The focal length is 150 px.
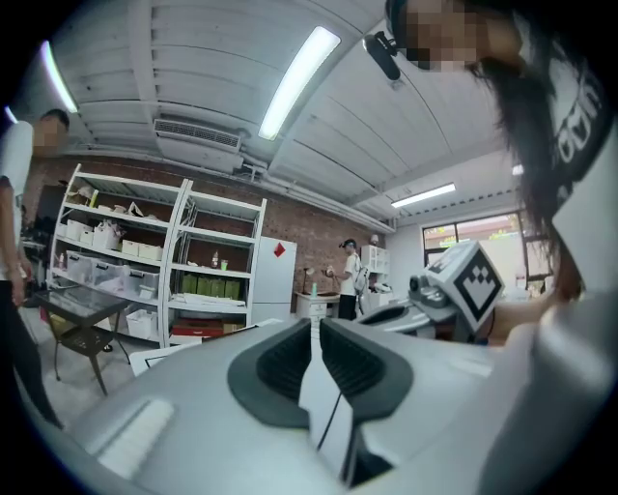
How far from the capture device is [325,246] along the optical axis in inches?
125.36

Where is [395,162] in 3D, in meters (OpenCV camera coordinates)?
(1.372, -1.395, 2.022)

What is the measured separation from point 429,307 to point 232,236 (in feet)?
6.063

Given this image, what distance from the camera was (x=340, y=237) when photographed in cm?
343.0

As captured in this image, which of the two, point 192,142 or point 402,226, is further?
point 402,226

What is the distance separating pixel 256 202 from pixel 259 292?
159.5 centimetres

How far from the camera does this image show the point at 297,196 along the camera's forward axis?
266.2 cm

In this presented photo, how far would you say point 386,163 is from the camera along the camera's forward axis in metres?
2.094

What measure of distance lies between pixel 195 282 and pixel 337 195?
3183mm

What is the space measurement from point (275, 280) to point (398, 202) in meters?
2.629

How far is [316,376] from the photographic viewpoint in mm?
391

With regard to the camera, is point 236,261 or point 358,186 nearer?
point 236,261

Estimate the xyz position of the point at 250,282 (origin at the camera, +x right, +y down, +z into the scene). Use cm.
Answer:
(-73.4, 42.4, 163.2)

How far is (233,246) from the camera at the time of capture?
2153 millimetres

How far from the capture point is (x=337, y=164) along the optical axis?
2.258 meters

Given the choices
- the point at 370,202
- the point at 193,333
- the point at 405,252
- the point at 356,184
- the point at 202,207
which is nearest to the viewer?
the point at 193,333

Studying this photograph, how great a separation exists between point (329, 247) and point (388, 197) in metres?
1.825

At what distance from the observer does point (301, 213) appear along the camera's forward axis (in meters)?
2.935

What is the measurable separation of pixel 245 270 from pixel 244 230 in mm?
657

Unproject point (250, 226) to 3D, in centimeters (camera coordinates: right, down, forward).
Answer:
(-104.9, -34.9, 235.3)

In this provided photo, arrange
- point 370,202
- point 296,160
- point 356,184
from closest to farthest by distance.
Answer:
point 296,160
point 356,184
point 370,202

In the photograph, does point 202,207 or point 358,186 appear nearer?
point 202,207

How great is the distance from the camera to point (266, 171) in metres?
2.169
